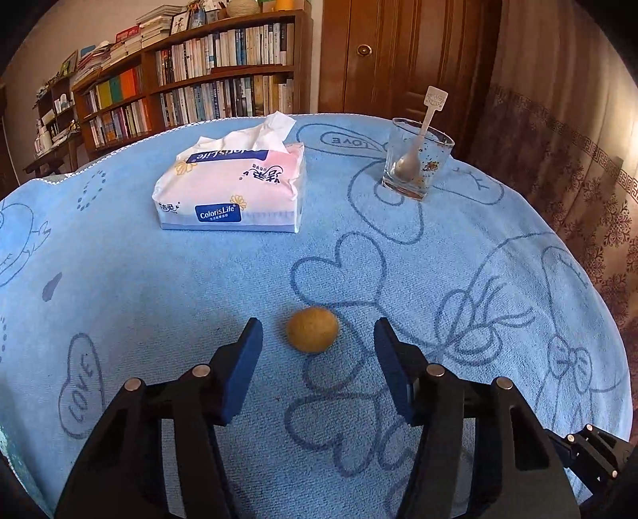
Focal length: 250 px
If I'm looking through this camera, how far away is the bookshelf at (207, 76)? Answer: About 0.813 m.
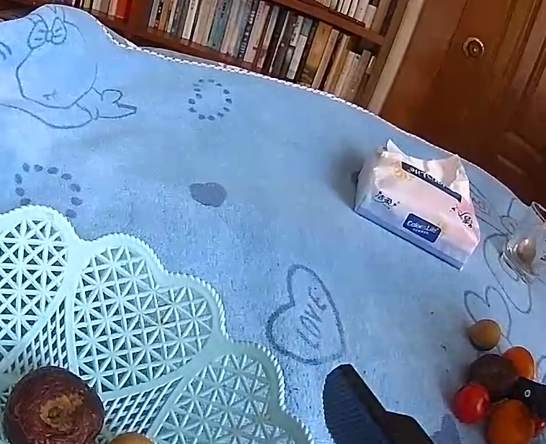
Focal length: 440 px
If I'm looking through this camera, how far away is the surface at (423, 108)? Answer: About 1.429 m.
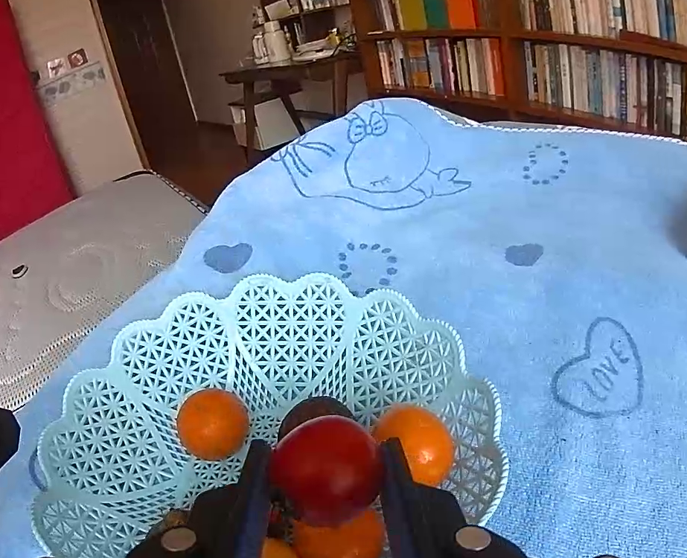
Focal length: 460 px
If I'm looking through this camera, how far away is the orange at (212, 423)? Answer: About 0.216 m.
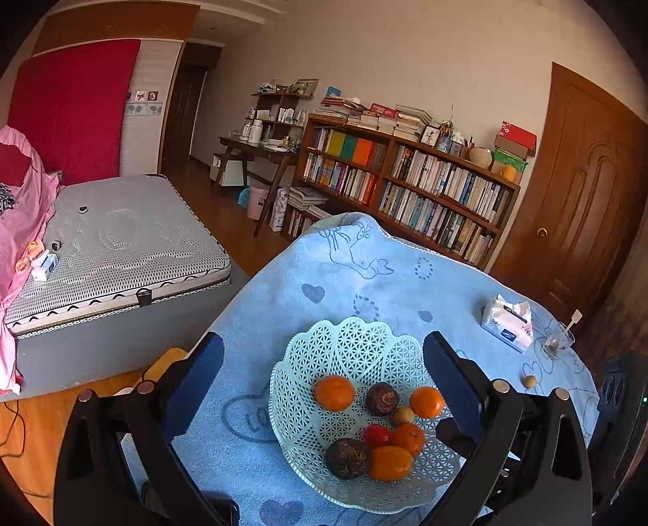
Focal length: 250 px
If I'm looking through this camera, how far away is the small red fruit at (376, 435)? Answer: About 0.195 m.
